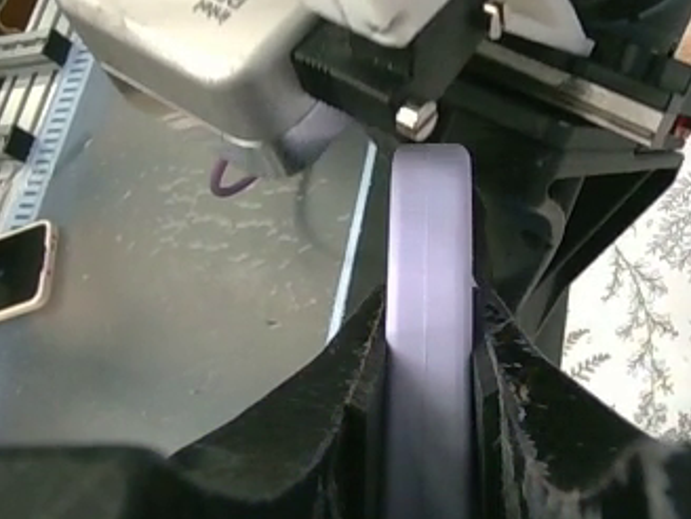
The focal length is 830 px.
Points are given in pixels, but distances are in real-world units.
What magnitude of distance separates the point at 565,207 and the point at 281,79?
89mm

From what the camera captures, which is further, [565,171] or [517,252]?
[517,252]

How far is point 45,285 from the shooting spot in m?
0.718

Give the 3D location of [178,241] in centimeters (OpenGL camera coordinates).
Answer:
(-13.1, 1.5, -67.1)

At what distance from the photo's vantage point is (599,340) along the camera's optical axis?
0.474 m

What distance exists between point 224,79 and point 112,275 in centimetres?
61.6

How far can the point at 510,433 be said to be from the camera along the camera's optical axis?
8.3 cm

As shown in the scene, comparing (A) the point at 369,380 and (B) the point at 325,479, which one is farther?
(A) the point at 369,380

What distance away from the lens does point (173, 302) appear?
0.650m

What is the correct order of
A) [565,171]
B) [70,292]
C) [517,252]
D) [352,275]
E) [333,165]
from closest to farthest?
[565,171] < [517,252] < [352,275] < [333,165] < [70,292]

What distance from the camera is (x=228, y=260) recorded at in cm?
63.7

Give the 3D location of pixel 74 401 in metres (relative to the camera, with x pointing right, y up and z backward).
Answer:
(-0.205, -0.107, -0.664)

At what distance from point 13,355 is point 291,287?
269 millimetres

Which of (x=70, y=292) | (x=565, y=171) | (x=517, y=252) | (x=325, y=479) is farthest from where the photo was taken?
(x=70, y=292)

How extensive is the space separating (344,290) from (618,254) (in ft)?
0.617

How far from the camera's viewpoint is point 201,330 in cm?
62.7

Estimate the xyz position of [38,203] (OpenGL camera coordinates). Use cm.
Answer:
(-27.4, 5.2, -77.5)

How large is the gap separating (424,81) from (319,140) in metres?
0.020

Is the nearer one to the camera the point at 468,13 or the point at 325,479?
the point at 325,479

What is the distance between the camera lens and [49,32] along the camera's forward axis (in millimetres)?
827

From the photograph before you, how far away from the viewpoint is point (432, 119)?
0.108 meters

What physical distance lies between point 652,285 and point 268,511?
1.512ft

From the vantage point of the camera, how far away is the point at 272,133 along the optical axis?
0.112 meters
